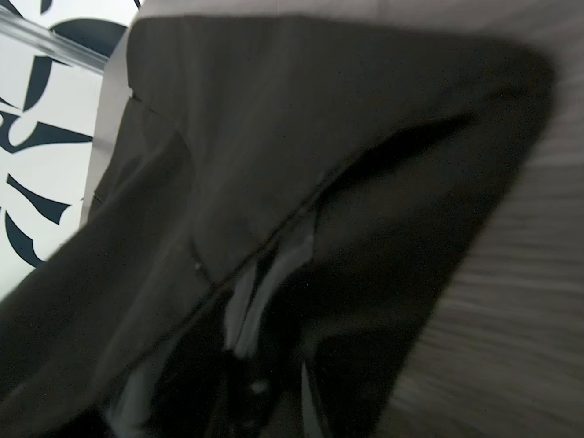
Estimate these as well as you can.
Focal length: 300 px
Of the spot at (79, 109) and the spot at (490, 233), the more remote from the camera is the spot at (79, 109).
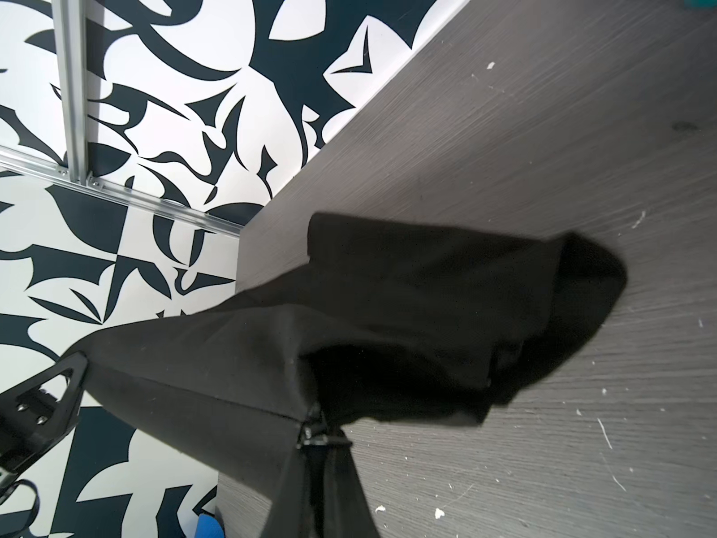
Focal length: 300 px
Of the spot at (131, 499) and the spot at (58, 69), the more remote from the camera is the spot at (131, 499).
